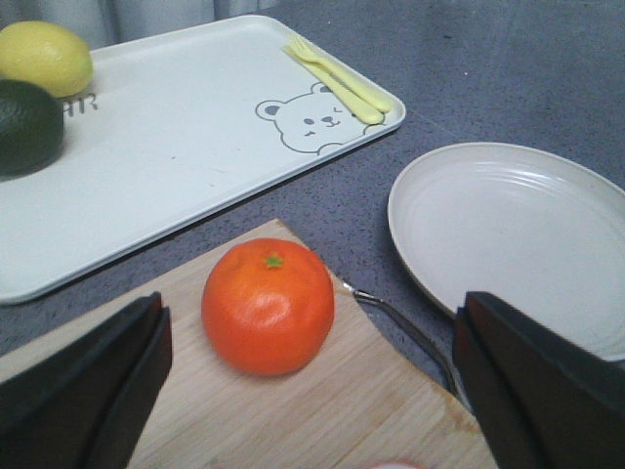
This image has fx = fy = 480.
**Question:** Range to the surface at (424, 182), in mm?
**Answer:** 383

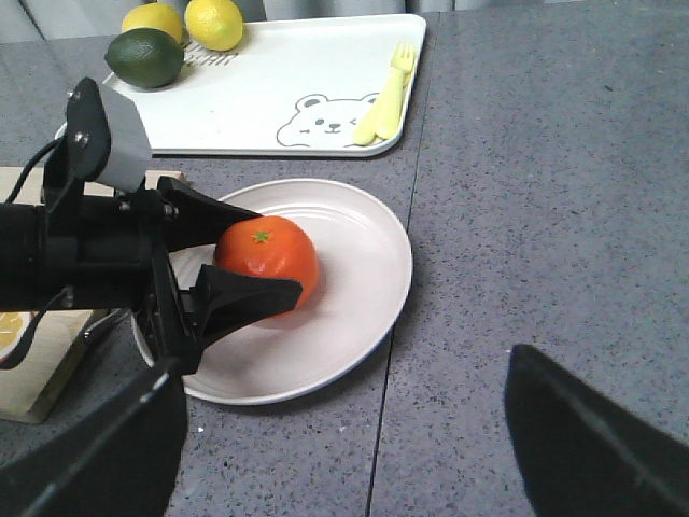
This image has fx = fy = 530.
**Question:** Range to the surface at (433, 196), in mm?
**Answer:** 436

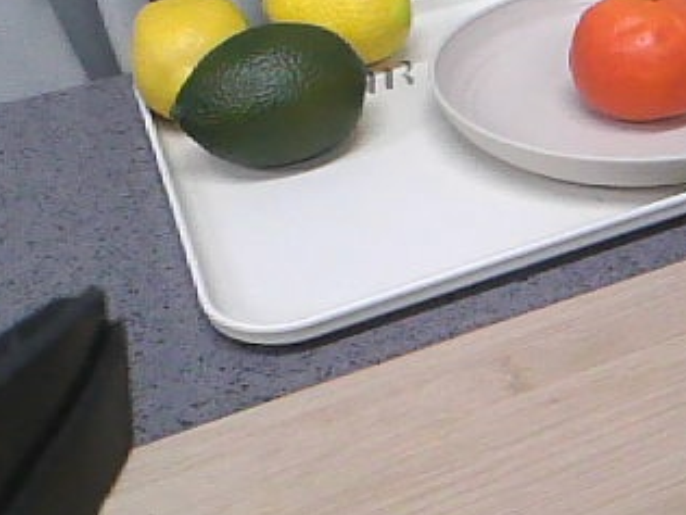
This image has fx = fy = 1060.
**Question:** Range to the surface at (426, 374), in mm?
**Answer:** 357

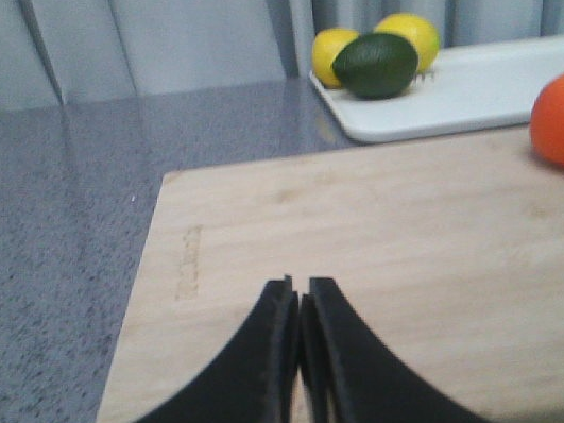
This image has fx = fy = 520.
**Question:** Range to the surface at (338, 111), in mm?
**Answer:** 472

